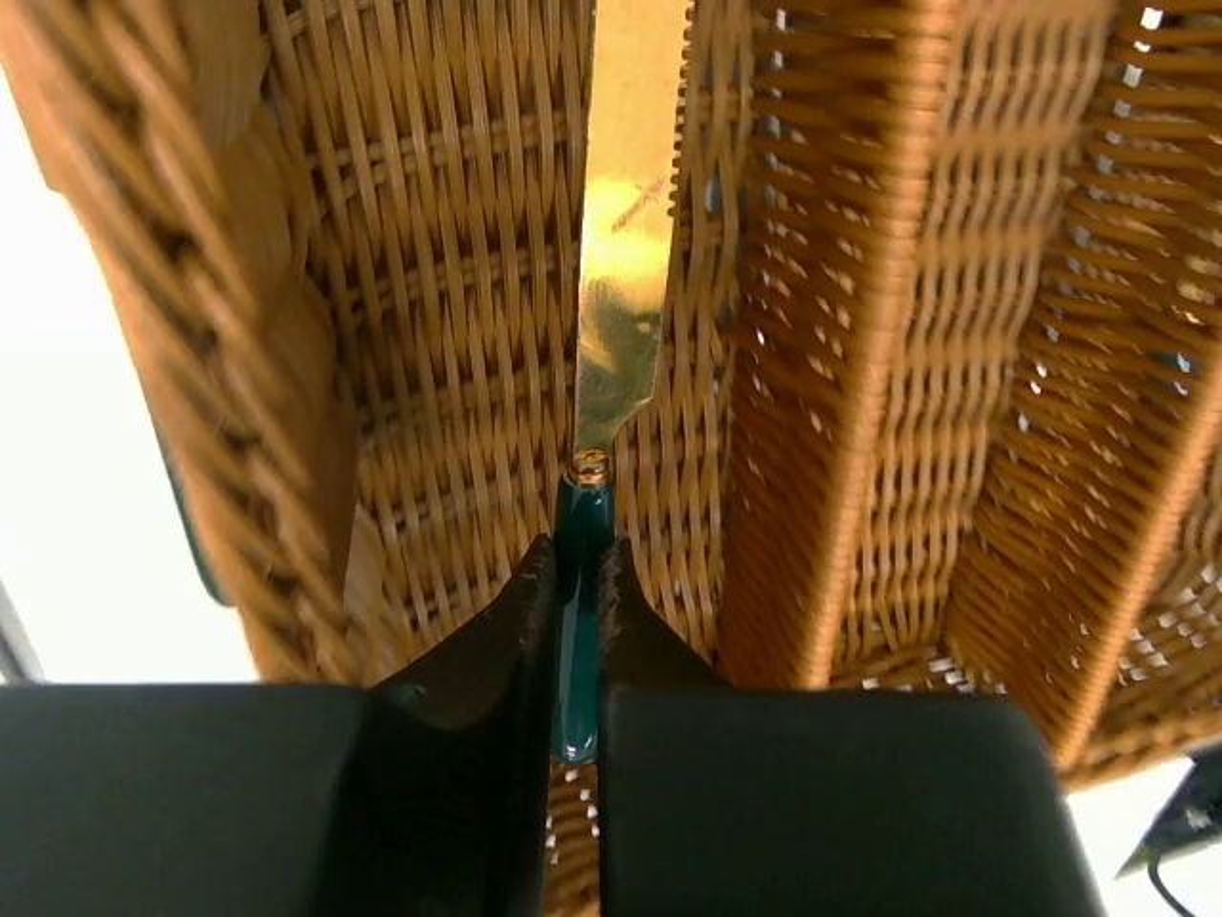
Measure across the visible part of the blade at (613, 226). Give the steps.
Actual span ≈ 1.3 cm
Endpoints: (582, 224), (672, 231)
Span in pixels = √((672 − 582)² + (231 − 224)²) = 90 px
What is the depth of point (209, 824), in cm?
3.0
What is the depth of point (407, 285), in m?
0.146
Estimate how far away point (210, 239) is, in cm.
8.8
